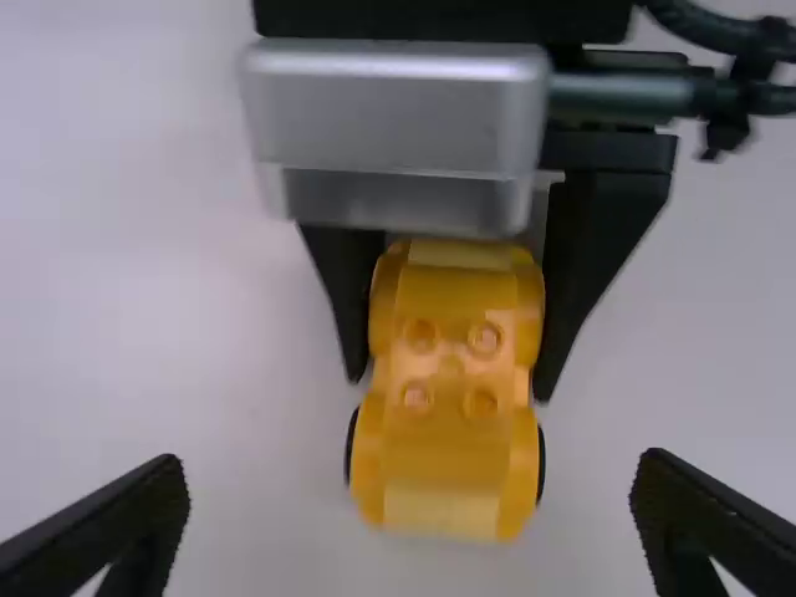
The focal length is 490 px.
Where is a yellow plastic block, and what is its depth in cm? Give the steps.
Location: (445, 434)
Edges: (372, 385), (529, 394)
Size in pixels = sqrt((529 - 372)^2 + (394 - 385)^2) = 157 px
Actual size: about 4.6 cm
Distance = focal length * actual size / size in pixels = 490 * 4.6 / 157 = 14.4 cm
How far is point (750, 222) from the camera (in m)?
0.19
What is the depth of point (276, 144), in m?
0.09
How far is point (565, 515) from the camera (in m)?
0.17
